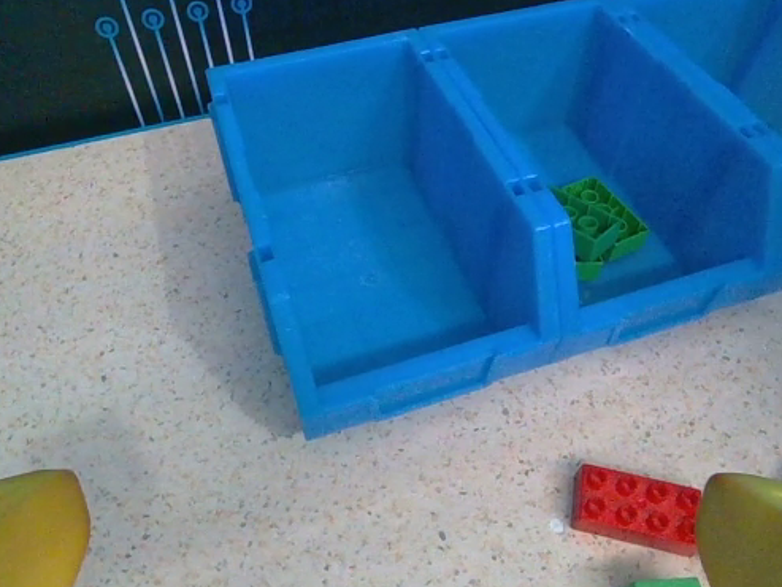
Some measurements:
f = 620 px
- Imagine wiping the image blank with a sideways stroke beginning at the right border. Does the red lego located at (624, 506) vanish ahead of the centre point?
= yes
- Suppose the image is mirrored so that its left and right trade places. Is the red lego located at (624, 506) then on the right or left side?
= left
